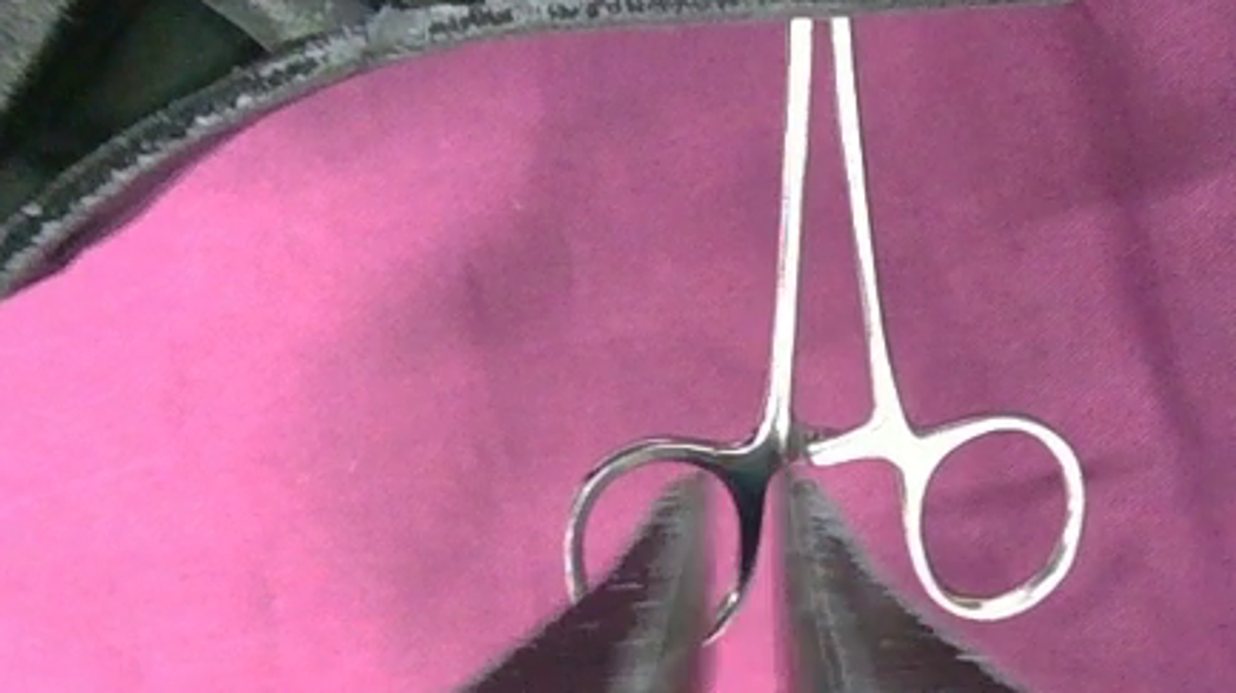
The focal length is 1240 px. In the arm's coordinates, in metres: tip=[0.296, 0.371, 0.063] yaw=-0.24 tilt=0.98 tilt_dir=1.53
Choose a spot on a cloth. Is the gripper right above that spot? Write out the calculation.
Cloth: at (1220, 263)
Going straight down, the gripper lands at: (742, 505)
Error right in the picture ≈ 0.059 m
Error up in the picture ≈ 0.034 m
Picture right, in the arm's axes = (cos(yaw), sin(yaw)) = (cos(-0.24), sin(-0.24)) = (0.971, -0.238)
Picture up, in the arm's axes = (-sin(yaw), cos(yaw)) = (0.238, 0.971)
Move = error right × picture right + error up × picture up = 0.059 × (0.971, -0.238) + 0.034 × (0.238, 0.971) = (0.065, 0.019) m
New position = tip + move = (0.296, 0.371) + (0.065, 0.019) = (0.361, 0.390) m
Length of the move = √(0.065² + 0.019²) = 0.068 m
Lined up (within 0.02 m)? 0.068 ≥ 0.02, so no
